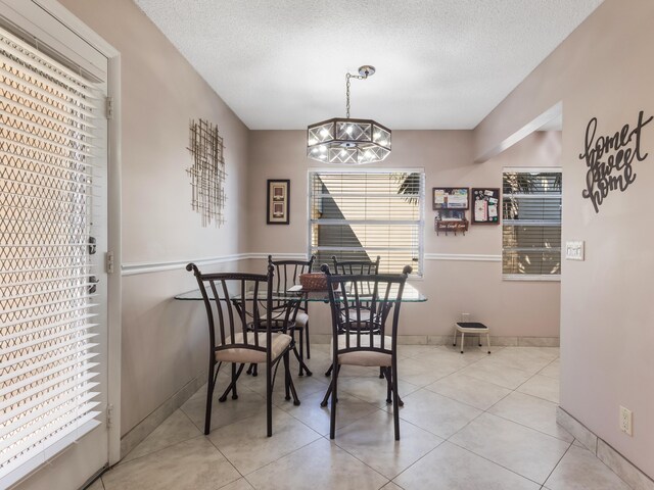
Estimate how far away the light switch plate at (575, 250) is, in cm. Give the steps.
Opposite edges: (575, 240), (575, 260)
Actual size ≈ 12.8 cm
Size in pixels = 260 − 240 = 20 px
Focal length ≈ 310 px
Distance = focal length × actual size / size in pixels = 310 × 12.8 / 20 = 198.4 cm
